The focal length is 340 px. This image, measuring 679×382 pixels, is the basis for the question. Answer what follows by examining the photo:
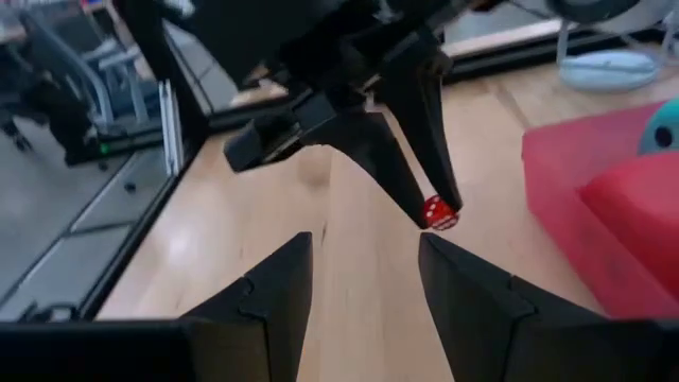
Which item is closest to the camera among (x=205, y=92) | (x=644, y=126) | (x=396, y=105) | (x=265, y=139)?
(x=396, y=105)

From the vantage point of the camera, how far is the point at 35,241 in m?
2.094

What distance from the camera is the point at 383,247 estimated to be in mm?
316

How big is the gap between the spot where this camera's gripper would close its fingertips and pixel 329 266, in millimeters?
213

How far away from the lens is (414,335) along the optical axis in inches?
9.64

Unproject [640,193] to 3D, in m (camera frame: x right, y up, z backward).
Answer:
(0.169, -0.003, -0.191)

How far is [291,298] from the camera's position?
0.074 metres

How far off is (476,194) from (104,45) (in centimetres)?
320.8

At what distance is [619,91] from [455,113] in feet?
0.627

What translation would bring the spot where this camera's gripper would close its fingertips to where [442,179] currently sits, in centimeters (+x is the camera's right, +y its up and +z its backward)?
(4.3, 2.3, -6.5)

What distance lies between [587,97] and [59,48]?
3352mm

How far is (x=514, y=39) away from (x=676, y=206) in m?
0.491

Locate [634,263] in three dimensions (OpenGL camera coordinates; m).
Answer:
(0.157, -0.040, -0.181)

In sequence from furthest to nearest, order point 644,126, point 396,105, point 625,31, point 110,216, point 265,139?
point 110,216
point 625,31
point 644,126
point 265,139
point 396,105

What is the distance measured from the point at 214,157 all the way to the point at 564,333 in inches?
21.93

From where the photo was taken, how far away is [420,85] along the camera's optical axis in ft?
0.544

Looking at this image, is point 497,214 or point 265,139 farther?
point 497,214

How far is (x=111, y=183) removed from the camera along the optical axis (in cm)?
250.4

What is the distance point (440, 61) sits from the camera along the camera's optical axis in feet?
0.554

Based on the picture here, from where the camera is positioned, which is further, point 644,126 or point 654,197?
point 644,126

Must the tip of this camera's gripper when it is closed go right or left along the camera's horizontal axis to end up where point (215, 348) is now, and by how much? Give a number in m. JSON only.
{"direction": "left", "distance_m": 0.025}

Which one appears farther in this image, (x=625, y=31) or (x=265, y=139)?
(x=625, y=31)

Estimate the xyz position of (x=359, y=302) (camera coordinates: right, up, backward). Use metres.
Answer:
(0.017, -0.092, -0.277)

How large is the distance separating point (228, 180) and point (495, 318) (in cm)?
45.7

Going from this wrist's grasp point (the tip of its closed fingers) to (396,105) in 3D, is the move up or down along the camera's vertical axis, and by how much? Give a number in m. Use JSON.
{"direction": "up", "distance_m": 0.059}

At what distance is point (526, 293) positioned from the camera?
0.067 meters

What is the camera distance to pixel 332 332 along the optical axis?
0.862 ft
